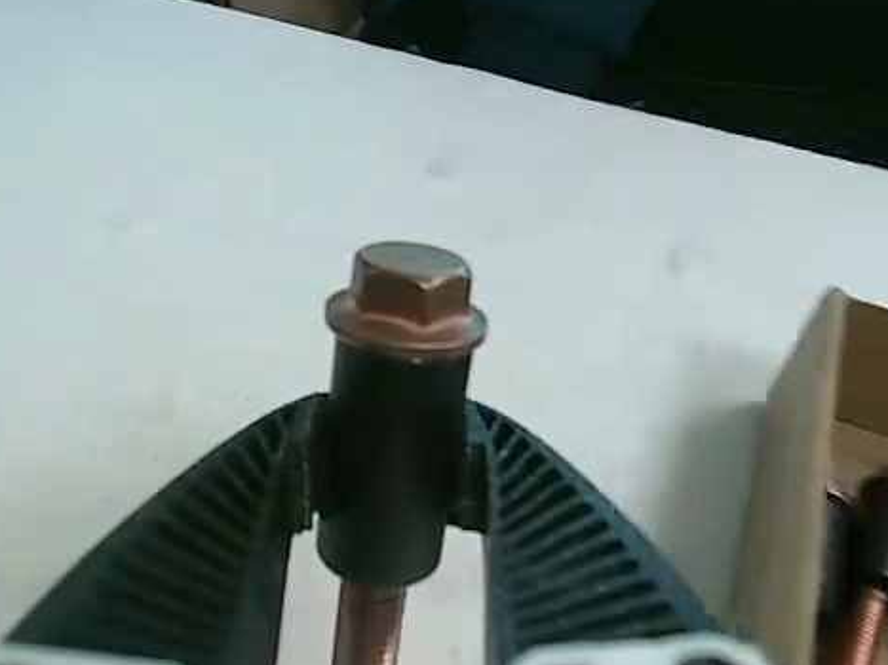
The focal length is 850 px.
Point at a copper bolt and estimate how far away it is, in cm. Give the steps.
Location: (369, 612)
Edge pixels: (334, 655), (396, 663)
Size in the image = √((396 − 334)² + (663 − 655)²) = 63 px
Real size ≈ 1.0 cm
Depth = focal length × real size / size in the image = 850 × 1.0 / 63 = 13.5 cm
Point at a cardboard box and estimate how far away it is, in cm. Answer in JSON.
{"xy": [877, 388], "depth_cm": 26.8}
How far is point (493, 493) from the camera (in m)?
0.110
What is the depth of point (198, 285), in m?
0.321
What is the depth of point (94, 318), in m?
0.304
